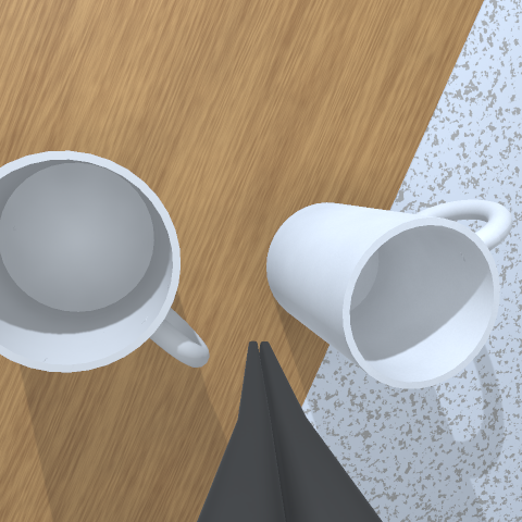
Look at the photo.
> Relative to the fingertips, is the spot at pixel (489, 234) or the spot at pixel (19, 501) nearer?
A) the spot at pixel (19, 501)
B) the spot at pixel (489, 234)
B
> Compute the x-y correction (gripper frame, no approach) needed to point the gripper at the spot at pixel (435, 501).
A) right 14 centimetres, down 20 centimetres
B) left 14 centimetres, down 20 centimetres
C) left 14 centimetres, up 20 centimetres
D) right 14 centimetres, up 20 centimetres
A
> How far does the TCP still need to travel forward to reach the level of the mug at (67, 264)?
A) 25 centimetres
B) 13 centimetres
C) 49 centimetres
B
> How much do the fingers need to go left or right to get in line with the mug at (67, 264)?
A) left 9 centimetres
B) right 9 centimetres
A
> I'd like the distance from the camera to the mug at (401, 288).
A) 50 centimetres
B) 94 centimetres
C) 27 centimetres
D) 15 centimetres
C
